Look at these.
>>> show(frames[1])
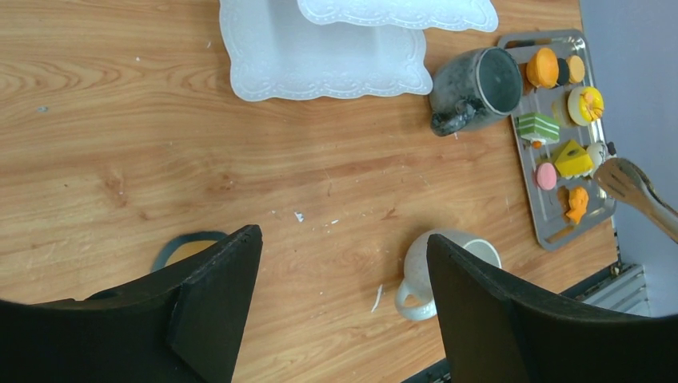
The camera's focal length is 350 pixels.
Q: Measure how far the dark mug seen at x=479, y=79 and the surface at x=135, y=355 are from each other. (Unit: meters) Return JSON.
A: {"estimate_m": 0.401}
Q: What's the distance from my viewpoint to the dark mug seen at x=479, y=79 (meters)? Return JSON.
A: {"estimate_m": 0.380}
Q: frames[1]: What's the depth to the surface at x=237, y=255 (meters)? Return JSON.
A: {"estimate_m": 0.117}
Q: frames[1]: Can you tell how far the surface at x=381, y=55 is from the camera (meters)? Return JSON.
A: {"estimate_m": 0.420}
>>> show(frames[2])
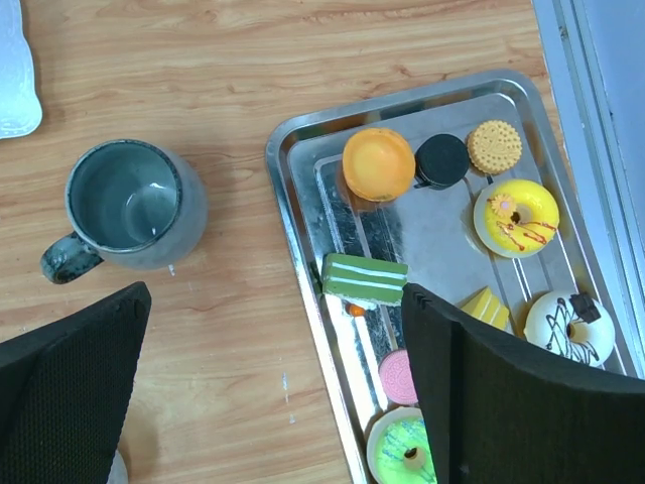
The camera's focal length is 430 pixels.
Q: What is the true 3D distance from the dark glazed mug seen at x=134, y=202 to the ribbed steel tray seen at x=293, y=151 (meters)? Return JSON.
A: {"estimate_m": 0.146}
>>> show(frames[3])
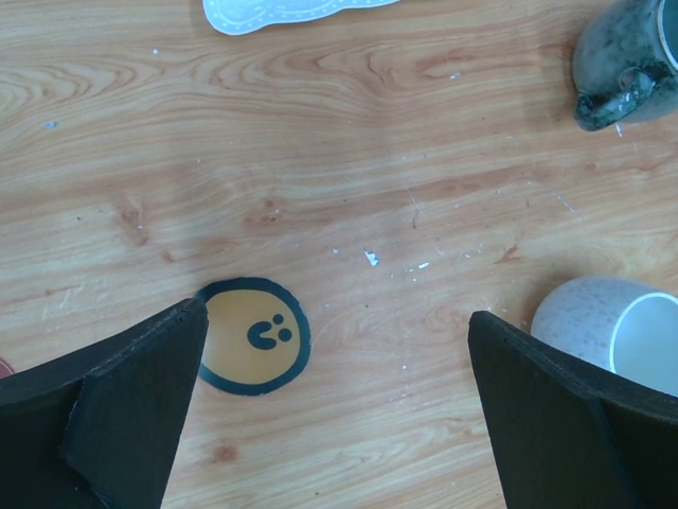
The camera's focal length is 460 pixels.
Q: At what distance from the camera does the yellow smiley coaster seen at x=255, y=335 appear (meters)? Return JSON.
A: {"estimate_m": 0.321}
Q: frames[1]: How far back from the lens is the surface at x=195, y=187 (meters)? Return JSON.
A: {"estimate_m": 0.321}
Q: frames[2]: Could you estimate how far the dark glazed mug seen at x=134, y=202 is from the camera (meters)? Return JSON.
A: {"estimate_m": 0.363}
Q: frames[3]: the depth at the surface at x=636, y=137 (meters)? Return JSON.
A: {"estimate_m": 0.403}
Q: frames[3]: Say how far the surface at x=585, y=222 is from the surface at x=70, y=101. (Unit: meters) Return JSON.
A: {"estimate_m": 0.403}
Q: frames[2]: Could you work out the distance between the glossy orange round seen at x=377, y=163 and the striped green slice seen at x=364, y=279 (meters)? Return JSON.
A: {"estimate_m": 0.099}
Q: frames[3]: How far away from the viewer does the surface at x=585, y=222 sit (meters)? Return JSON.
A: {"estimate_m": 0.388}
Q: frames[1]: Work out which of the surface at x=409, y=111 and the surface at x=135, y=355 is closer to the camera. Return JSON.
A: {"estimate": "surface at x=135, y=355"}
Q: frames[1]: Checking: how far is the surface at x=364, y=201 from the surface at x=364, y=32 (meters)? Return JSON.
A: {"estimate_m": 0.203}
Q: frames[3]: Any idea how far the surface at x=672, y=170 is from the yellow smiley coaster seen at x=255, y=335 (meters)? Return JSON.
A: {"estimate_m": 0.397}
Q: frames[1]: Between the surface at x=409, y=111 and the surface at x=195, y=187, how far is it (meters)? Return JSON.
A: {"estimate_m": 0.272}
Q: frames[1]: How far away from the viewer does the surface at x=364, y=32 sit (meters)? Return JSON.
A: {"estimate_m": 0.409}
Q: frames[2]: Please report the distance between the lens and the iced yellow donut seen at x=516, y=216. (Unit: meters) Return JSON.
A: {"estimate_m": 0.378}
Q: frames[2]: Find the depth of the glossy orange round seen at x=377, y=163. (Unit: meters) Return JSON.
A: {"estimate_m": 0.370}
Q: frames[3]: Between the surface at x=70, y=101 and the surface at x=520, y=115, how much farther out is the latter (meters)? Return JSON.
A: {"estimate_m": 0.079}
